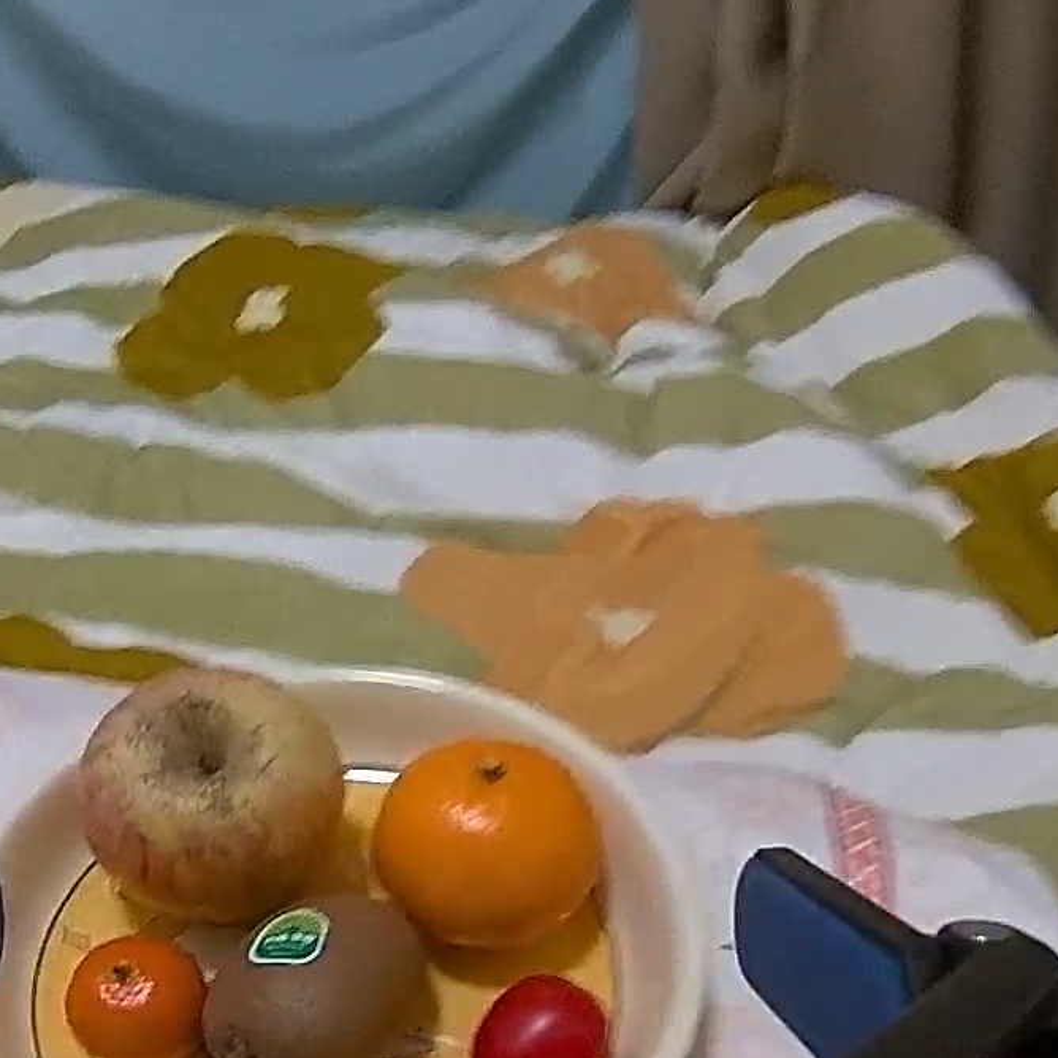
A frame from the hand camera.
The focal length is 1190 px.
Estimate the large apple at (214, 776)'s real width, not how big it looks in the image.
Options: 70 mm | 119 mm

70 mm

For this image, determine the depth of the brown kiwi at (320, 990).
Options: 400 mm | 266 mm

266 mm

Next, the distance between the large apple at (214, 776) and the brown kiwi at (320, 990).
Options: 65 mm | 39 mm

65 mm

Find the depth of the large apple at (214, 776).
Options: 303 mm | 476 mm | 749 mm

303 mm

